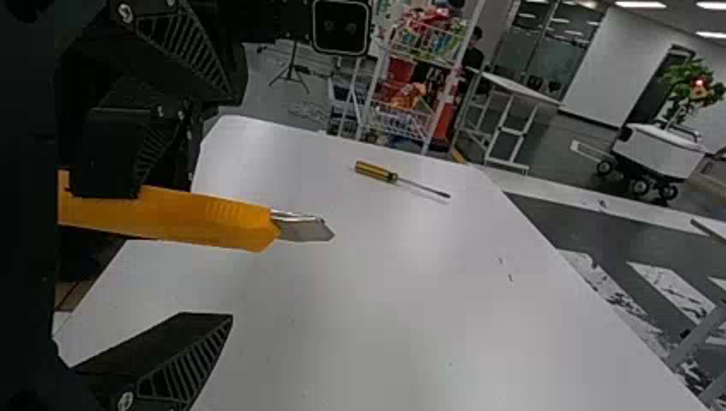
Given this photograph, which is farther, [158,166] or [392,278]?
[392,278]

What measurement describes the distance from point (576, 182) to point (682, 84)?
3284mm

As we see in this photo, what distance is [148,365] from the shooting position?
129 millimetres

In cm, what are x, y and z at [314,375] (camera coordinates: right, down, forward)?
(-4.3, 13.6, 29.4)

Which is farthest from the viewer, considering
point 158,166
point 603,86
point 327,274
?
point 603,86

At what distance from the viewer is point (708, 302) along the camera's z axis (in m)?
2.272

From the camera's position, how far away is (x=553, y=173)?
12.856 feet

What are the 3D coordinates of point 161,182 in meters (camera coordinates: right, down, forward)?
(-0.115, -0.012, 0.206)

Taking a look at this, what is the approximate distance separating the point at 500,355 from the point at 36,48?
399mm

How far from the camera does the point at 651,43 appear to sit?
5.398 metres

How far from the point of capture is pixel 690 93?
5299mm

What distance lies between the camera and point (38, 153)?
7.6 centimetres

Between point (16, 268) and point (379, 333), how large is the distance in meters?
0.312

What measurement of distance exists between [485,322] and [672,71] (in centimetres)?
709.4

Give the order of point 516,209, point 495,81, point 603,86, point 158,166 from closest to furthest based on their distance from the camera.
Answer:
point 158,166, point 516,209, point 495,81, point 603,86

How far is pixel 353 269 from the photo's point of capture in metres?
0.427

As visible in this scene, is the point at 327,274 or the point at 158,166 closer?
the point at 158,166

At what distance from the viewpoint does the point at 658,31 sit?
17.499ft

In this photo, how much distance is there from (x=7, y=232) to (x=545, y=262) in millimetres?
606

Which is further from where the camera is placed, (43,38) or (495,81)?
(495,81)

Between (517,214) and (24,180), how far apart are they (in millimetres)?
722

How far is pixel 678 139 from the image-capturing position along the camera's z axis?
3.843 meters

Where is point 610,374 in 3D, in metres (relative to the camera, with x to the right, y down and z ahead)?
(0.253, 0.178, 0.386)
